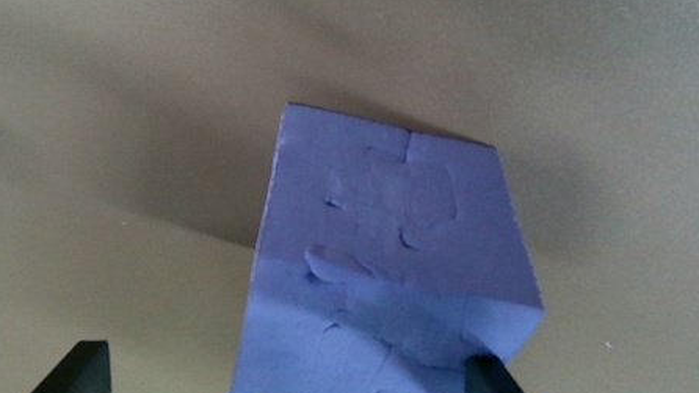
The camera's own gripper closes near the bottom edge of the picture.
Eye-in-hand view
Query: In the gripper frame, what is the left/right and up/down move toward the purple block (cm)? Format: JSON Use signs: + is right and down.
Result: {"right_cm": 2.4, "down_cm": -3.9}
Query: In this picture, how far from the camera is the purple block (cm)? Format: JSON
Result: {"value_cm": 12.7}
